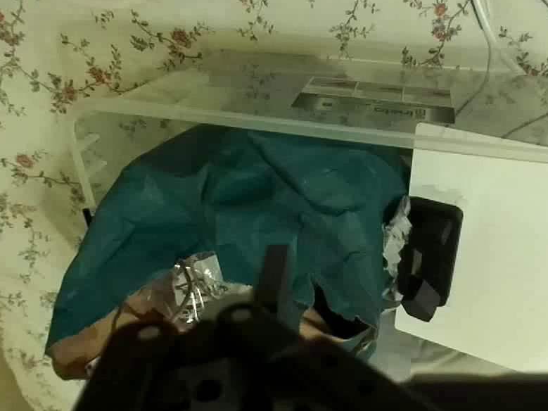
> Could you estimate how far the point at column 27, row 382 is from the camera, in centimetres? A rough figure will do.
116 cm
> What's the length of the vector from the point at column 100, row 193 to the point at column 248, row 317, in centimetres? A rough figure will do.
47 cm
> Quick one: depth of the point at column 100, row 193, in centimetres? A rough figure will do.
55 cm
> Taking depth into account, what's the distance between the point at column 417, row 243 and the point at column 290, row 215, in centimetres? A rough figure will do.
19 cm
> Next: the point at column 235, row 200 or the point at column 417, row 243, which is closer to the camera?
the point at column 235, row 200
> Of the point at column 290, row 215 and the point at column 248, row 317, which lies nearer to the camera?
the point at column 248, row 317
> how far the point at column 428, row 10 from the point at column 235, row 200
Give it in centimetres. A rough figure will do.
34 cm
